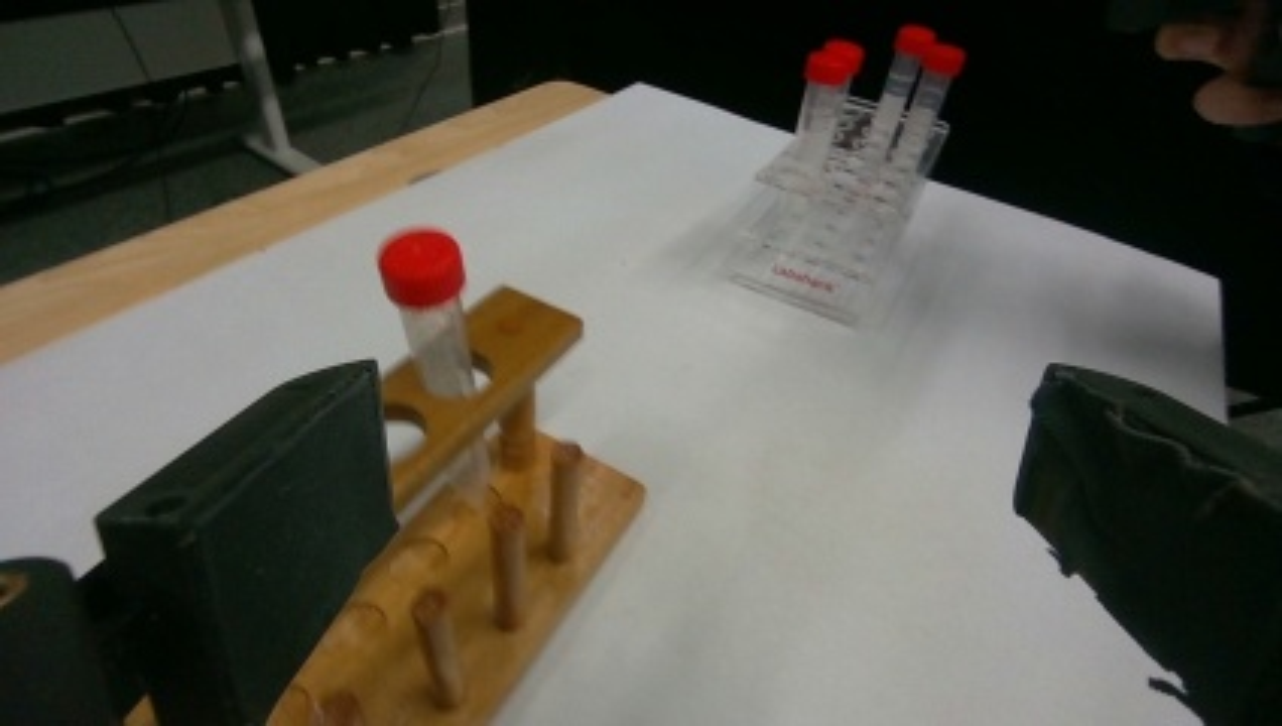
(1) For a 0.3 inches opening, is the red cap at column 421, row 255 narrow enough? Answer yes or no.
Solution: no
